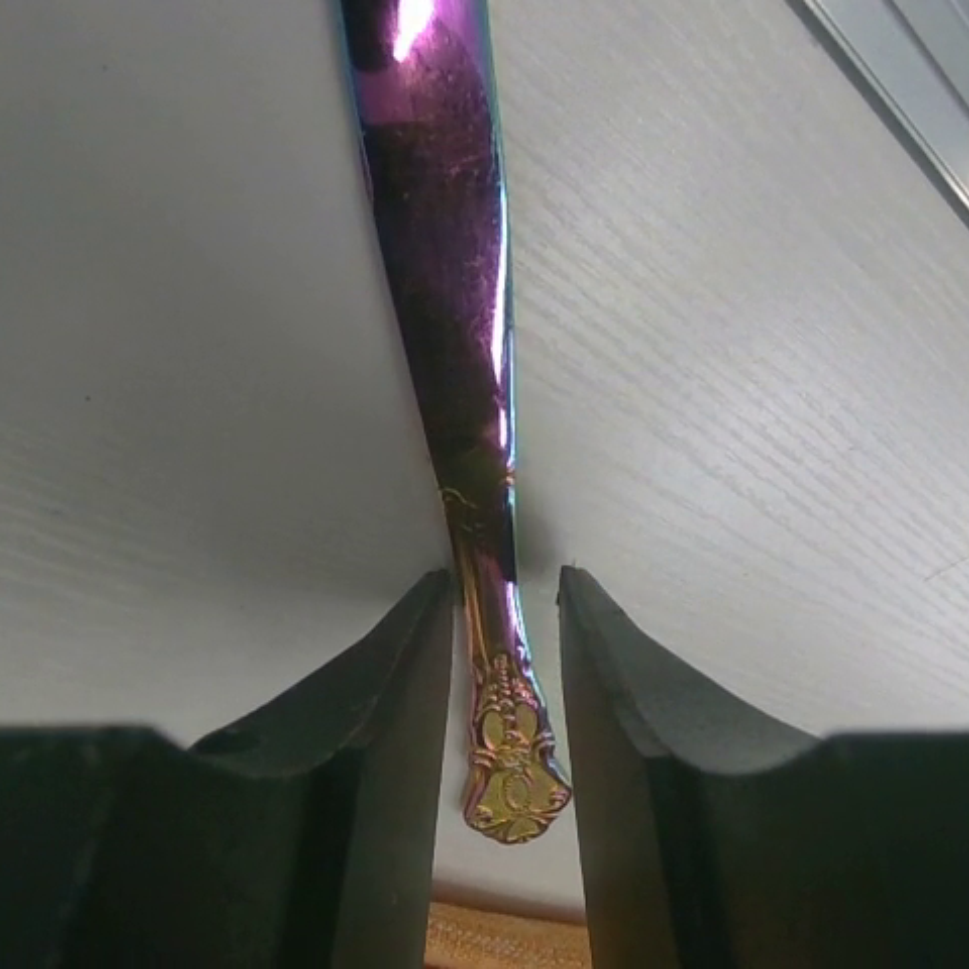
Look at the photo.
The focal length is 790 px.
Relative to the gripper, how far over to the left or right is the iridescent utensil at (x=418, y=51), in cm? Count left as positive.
1.0
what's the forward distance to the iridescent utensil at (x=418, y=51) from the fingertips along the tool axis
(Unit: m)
0.025
